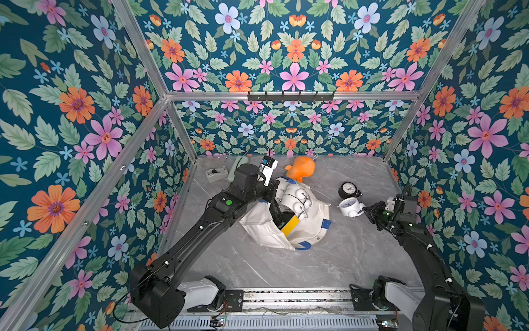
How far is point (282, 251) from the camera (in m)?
0.882
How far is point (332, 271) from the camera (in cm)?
82.9
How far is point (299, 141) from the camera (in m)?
1.190
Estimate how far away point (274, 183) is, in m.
0.655
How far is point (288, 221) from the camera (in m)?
0.850
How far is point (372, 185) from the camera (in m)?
1.096
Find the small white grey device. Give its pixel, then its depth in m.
(212, 176), 1.092 m
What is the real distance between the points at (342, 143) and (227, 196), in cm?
86.0
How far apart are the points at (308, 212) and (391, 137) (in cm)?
67.3
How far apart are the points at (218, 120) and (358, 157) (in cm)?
85.0
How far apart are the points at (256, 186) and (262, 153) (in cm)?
65.0
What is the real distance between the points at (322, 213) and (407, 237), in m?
0.337
